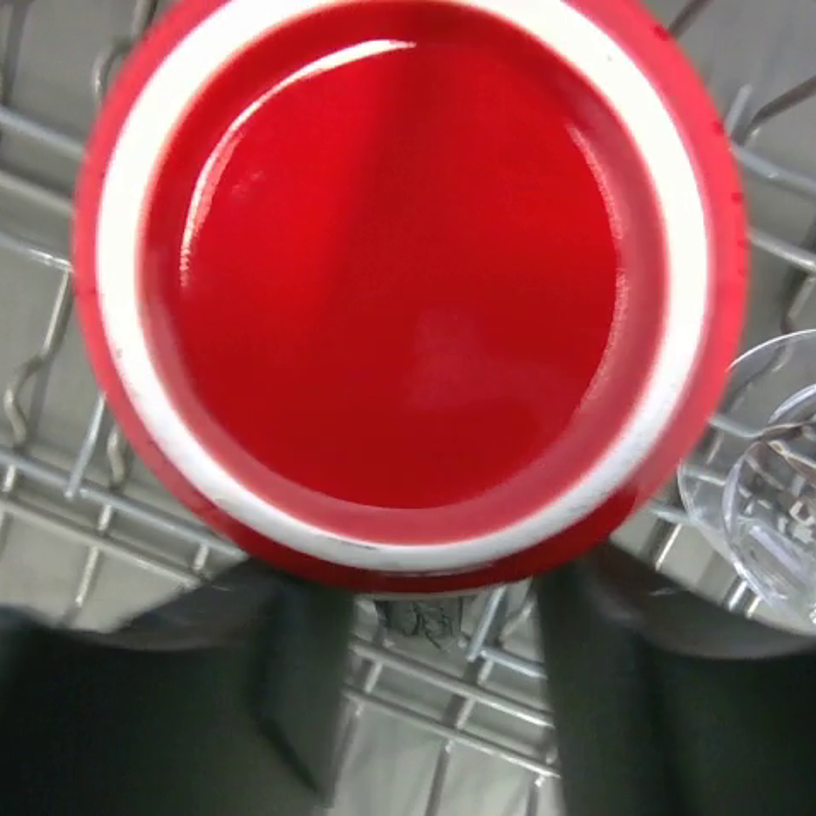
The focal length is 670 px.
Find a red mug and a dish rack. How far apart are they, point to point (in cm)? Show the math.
Red mug: pixel (408, 251), depth: about 9.3 cm
Dish rack: pixel (23, 504), depth: about 18.7 cm
Gap in the image plane: about 12.4 cm
Depth gap = 18.7 - 9.3 = 9.4 cm
Straight-line distance = sqrt(gap in the image plane^2 + depth gap^2) = sqrt(12.4^2 + 9.4^2) = 15.6 cm
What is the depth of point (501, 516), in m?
0.09
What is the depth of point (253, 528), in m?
0.09
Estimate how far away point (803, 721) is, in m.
0.04
